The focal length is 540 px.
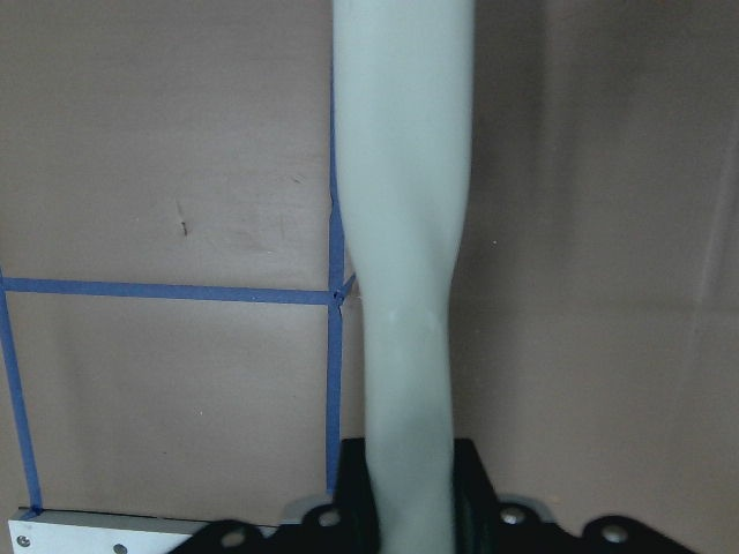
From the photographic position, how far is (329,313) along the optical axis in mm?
367

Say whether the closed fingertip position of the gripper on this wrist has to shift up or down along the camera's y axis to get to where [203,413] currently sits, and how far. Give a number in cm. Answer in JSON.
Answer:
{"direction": "down", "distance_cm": 4.2}

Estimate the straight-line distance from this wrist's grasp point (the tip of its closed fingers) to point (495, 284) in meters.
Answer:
0.21

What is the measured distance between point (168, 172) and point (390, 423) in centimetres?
27.0

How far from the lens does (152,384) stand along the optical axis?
391 millimetres

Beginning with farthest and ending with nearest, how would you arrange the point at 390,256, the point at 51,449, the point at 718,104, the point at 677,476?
the point at 51,449
the point at 677,476
the point at 718,104
the point at 390,256

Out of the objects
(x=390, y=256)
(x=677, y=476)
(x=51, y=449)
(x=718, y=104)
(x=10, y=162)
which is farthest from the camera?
(x=51, y=449)

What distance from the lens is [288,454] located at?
1.312 ft

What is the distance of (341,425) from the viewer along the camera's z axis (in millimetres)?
390

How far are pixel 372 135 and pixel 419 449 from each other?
3.34 inches

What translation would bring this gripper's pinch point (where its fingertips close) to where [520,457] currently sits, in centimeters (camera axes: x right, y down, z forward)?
(9.5, 7.2, 22.8)

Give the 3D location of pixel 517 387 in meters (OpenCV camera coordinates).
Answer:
(0.101, 0.075, 0.373)

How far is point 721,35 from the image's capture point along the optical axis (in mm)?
305

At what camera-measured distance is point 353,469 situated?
0.452 feet

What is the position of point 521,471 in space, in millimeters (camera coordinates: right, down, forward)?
(109, 141, 391)

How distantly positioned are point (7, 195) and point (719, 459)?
1.723ft

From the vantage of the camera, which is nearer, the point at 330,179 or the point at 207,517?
the point at 330,179

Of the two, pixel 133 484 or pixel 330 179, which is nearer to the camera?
pixel 330 179

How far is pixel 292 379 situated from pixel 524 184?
20.6 cm

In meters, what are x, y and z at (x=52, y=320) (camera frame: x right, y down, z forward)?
(-0.228, 0.029, 0.381)

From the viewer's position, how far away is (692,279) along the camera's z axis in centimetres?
34.4

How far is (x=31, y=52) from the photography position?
0.33 metres

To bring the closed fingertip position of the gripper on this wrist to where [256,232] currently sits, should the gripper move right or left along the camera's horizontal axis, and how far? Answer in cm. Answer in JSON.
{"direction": "left", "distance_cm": 8.9}

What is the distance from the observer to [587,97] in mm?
319

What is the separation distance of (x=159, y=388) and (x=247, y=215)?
0.15 meters

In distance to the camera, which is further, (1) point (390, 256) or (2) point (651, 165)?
(2) point (651, 165)

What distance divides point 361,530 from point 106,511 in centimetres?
38.9
